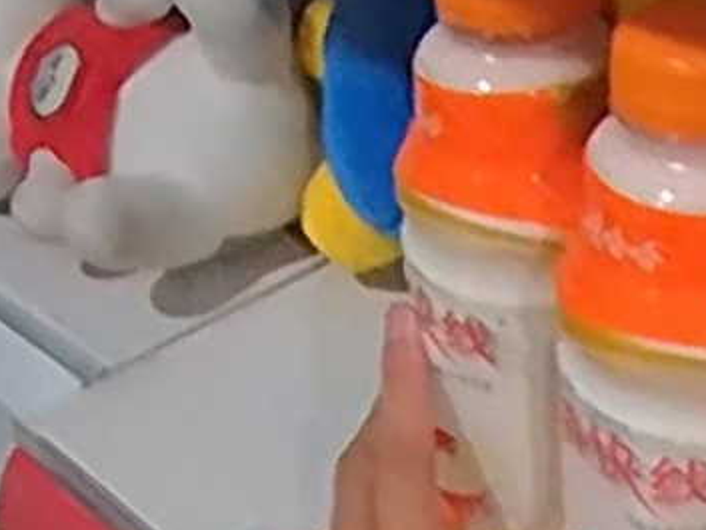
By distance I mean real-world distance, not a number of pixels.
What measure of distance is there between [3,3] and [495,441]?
1.120 feet

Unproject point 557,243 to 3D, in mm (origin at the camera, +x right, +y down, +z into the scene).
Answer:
(51, -6, 395)

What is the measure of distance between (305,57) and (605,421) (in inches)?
10.17

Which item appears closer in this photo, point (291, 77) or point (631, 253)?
point (631, 253)

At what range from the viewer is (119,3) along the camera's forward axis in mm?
637

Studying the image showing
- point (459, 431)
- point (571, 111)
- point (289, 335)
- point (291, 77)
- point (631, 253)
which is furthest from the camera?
point (289, 335)

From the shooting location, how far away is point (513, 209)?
0.412 metres

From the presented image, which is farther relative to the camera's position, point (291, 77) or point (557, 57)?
point (291, 77)

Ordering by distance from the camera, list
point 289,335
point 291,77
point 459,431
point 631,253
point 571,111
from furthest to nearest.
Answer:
point 289,335 → point 291,77 → point 459,431 → point 571,111 → point 631,253

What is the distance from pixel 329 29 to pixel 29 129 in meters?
0.146

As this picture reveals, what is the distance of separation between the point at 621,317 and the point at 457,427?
0.315 feet

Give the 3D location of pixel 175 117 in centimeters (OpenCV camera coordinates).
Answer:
(-7.1, -5.9, 62.2)

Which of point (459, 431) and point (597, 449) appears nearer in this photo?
point (597, 449)

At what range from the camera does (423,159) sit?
419 millimetres

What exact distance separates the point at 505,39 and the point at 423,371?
96 millimetres

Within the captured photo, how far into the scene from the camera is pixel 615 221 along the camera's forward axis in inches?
14.06

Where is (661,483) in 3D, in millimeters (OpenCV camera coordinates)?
(72, 51, 376)

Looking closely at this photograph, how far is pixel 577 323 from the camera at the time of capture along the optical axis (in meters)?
0.385

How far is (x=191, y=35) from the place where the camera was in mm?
615

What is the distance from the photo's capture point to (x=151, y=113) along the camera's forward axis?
0.621 m

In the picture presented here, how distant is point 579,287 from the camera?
384 mm

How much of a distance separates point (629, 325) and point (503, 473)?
100 mm

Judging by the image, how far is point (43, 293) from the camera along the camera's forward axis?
833 millimetres
